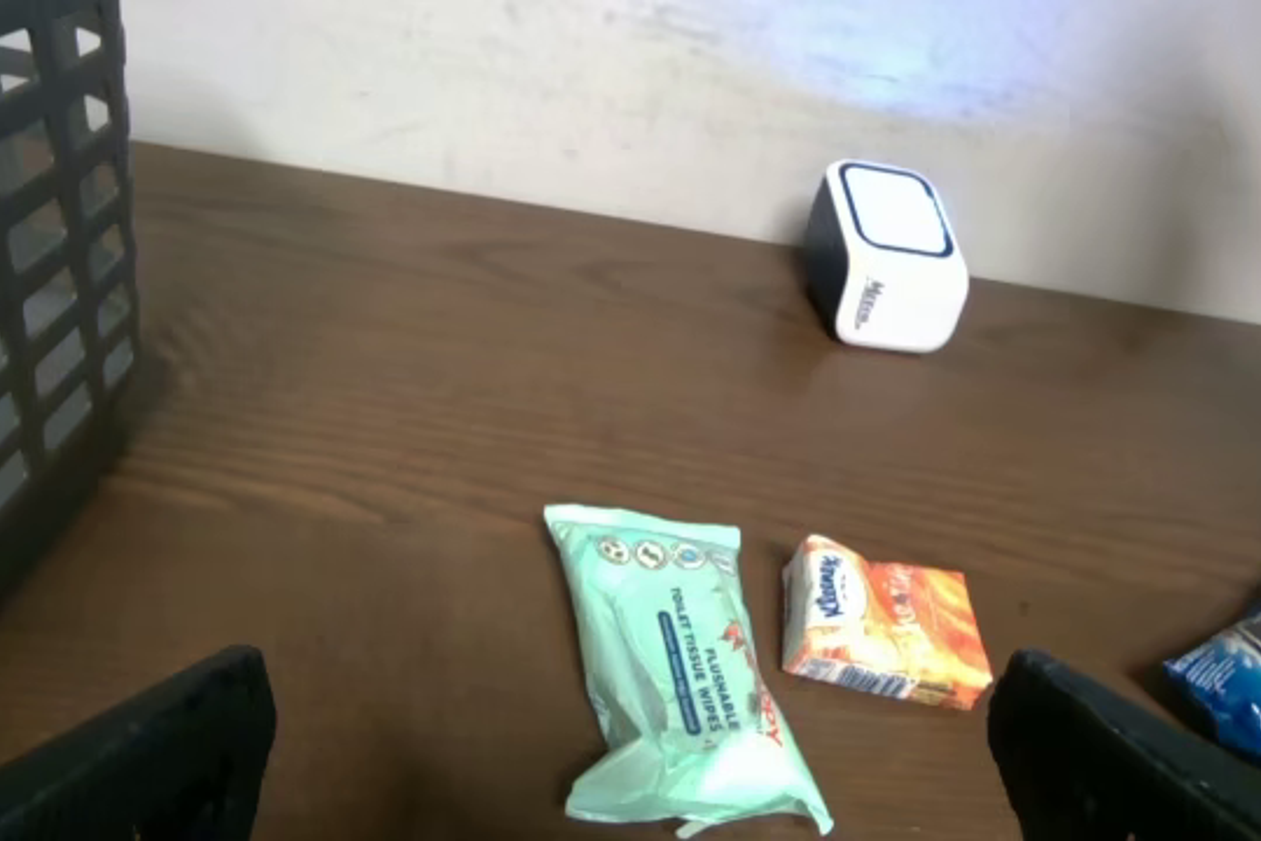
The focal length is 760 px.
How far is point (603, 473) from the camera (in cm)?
36.8
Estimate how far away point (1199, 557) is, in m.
0.405
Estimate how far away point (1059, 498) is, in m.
0.423
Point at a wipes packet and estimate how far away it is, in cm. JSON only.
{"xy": [701, 762], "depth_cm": 23.2}
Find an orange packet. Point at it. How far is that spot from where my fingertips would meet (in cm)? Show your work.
Where the fingertips would meet: at (619, 690), depth ≈ 9.5 cm
Orange packet: at (879, 629), depth ≈ 28.7 cm
Forward = object depth − fingertip depth = 28.7 − 9.5 = 19.2 cm
Right of the fingertips ≈ 9.7 cm
Down from the fingertips ≈ 4.5 cm
Total distance = √(forward² + right² + down²) = √(19.2² + 9.7² + 4.5²) = 22.0 cm
